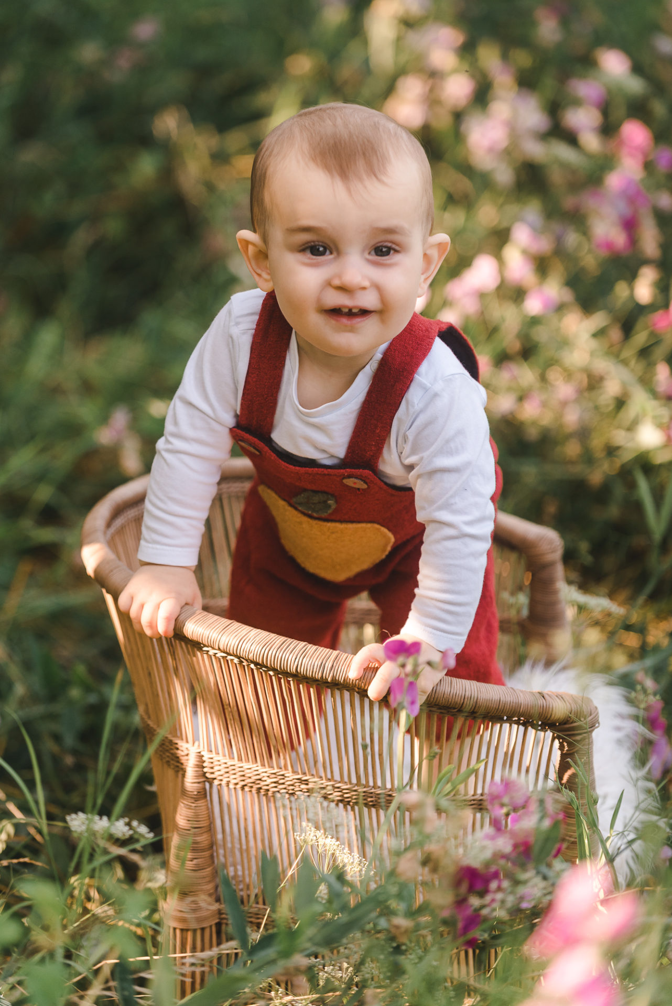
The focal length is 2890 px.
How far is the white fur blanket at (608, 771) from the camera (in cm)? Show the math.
Opposite edges: (519, 667), (636, 870)
True size ~ 17.5 cm
Size in pixels = sqrt((636 - 519)**2 + (870 - 667)**2) = 234 px
Distance = focal length * true size / size in pixels = 2890 * 17.5 / 234 = 216.1 cm
